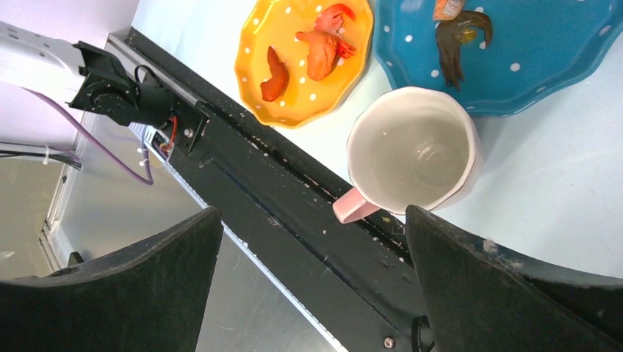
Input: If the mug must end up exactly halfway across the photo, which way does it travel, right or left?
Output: left
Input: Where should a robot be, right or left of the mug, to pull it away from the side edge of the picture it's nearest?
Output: left
